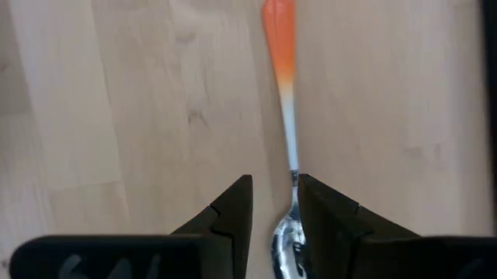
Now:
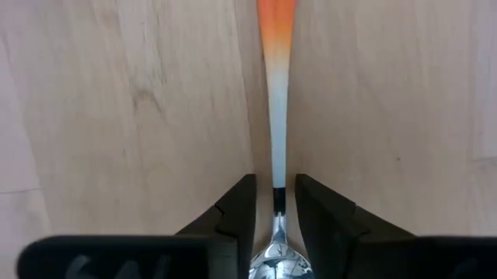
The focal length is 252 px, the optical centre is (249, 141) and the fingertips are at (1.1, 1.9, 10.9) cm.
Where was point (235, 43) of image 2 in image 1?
[254, 81]
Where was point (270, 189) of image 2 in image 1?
[288, 171]
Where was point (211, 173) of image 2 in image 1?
[240, 164]
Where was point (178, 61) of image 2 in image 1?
[218, 92]
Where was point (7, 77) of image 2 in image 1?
[107, 105]
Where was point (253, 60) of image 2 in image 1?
[266, 91]
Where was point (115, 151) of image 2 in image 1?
[175, 152]
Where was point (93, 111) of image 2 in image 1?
[161, 126]
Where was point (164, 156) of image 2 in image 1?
[208, 154]
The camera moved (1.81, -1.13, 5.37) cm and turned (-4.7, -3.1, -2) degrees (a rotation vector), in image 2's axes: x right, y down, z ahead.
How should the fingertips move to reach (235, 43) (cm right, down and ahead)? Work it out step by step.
In image 1: (254, 81)
Lens distortion: small
Corrected for the turn = (254, 81) rotated by (4.7, 3.1, 2) degrees = (270, 59)
Parallax in x = 270 − 235 = 35 px
Pixels from centre = 270 − 249 = 21 px
Depth = (focal length × move right − pixels from centre × move ahead) / parallax = (252 × 1.81 − 21 × 5.37) / 35 = (456.12 − 112.77) / 35 = 343.35 / 35 = 9.8 cm
Right of the camera = (x − centre x) × depth / focal length = (235 − 249) × 9.8 / 252 = -0.5 cm
Down from the camera = (y − centre y) × depth / focal length = (43 − 141) × 9.8 / 252 = -3.8 cm
From the fingertips = (right, down, depth) − fingertips = (-0.5, -3.8, 9.8) − (1.1, 1.9, 10.9) = (-1.6, -5.7, -1.1) cm
Between the fingers? no
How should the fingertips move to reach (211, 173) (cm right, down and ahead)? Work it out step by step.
In image 1: (240, 164)
Lens distortion: small
Corrected for the turn = (240, 164) rotated by (4.7, 3.1, 2) degrees = (253, 143)
Parallax in x = 253 − 211 = 42 px
Pixels from centre = 253 − 249 = 4 px
Depth = (focal length × move right − pixels from centre × move ahead) / parallax = (252 × 1.81 − 4 × 5.37) / 42 = (456.12 − 21.48) / 42 = 434.64 / 42 = 10.3 cm
Right of the camera = (x − centre x) × depth / focal length = (211 − 249) × 10.3 / 252 = -1.6 cm
Down from the camera = (y − centre y) × depth / focal length = (173 − 141) × 10.3 / 252 = 1.3 cm
From the fingertips = (right, down, depth) − fingertips = (-1.6, 1.3, 10.3) − (1.1, 1.9, 10.9) = (-2.7, -0.6, -0.6) cm
Between the fingers? maybe
